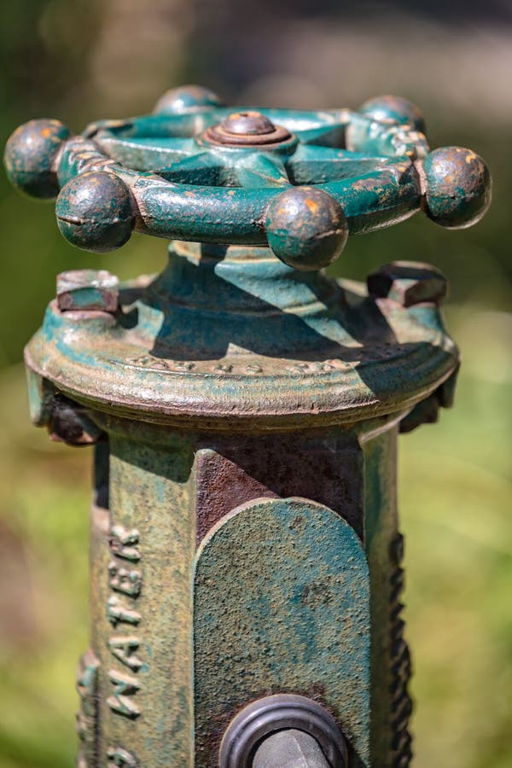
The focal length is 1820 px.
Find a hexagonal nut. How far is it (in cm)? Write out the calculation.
Position in the image: (408, 283)
Endpoints: (366, 281), (447, 286)
Apparent size = sqrt((447 - 366)^2 + (286 - 281)^2) = 81 px
Actual size ≈ 3.1 cm
Distance from the camera = focal length * actual size / apparent size = 1820 * 3.1 / 81 = 69.7 cm
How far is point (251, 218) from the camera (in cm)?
60.2
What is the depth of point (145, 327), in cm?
67.6
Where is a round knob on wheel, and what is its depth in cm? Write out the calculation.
Position in the image: (306, 228)
Endpoints: (281, 193), (330, 262)
Apparent size = sqrt((330 - 281)^2 + (262 - 193)^2) = 85 px
Actual size ≈ 2.8 cm
Distance from the camera = focal length * actual size / apparent size = 1820 * 2.8 / 85 = 60.0 cm
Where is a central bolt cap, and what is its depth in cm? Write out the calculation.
Position in the image: (247, 130)
Endpoints: (205, 130), (288, 130)
Apparent size = 288 - 205 = 83 px
Actual size ≈ 3.1 cm
Distance from the camera = focal length * actual size / apparent size = 1820 * 3.1 / 83 = 68.0 cm
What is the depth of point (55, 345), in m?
0.668
